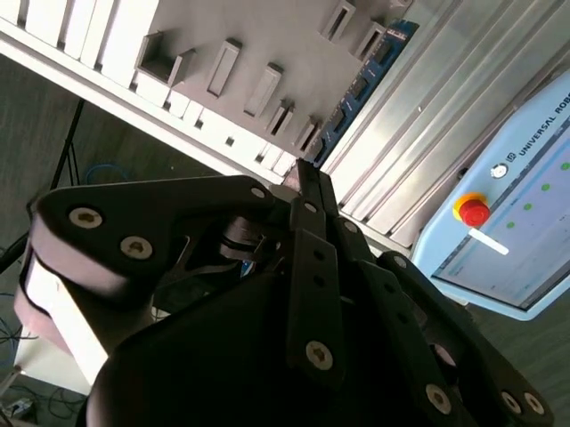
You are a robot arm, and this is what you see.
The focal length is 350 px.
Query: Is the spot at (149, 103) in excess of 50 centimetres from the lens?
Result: no
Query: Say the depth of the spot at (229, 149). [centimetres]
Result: roughly 41.7 centimetres
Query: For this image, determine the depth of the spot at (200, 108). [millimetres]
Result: roughly 392 millimetres
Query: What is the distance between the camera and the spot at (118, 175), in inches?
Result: roughly 52.9 inches
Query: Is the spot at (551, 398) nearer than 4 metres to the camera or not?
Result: yes
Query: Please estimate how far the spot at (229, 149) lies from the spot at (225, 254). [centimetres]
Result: roughly 31.9 centimetres
